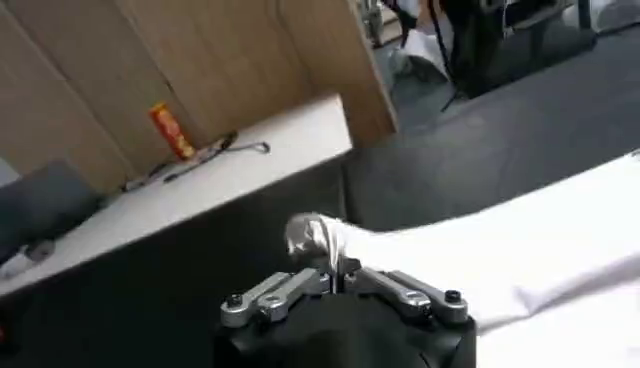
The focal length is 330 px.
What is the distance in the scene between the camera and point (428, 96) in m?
3.09

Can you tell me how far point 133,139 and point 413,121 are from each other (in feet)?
6.90

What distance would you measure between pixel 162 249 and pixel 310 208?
0.33 m

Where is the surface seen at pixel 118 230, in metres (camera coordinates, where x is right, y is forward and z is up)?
(-0.548, 0.902, -0.126)

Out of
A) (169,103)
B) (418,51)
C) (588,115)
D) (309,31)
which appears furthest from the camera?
(418,51)

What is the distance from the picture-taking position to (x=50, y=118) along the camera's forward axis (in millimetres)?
1532

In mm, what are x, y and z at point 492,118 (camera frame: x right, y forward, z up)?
(262, 492, 99)

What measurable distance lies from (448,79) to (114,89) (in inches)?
110.22

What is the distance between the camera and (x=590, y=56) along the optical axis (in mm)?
514

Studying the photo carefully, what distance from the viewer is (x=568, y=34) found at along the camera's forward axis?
1471 mm

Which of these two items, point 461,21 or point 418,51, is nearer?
point 461,21

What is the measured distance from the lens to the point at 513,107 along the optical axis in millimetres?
493

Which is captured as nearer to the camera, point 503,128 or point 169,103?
point 503,128

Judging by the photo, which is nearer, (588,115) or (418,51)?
(588,115)

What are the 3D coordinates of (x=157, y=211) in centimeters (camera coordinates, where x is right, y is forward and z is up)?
(-43.1, 88.4, -7.3)

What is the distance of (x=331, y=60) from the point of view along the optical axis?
3.714 feet

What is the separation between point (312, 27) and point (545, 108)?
84.5 cm

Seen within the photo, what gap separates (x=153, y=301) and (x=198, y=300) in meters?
0.11

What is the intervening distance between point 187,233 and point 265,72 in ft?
2.97

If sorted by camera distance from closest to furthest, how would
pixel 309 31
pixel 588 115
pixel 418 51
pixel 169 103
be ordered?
pixel 588 115, pixel 309 31, pixel 169 103, pixel 418 51

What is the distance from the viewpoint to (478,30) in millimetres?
1461

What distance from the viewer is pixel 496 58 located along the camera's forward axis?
4.849 ft

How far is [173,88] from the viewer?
1.31 meters
